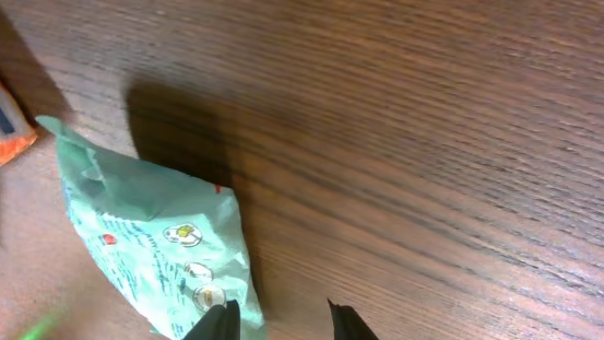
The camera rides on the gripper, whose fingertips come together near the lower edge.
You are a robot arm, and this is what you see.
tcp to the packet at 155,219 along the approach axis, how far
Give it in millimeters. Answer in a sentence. For the fingertips to be even with the packet at 155,219, the arm must advance 29 millimeters.
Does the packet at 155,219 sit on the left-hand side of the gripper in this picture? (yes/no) Yes
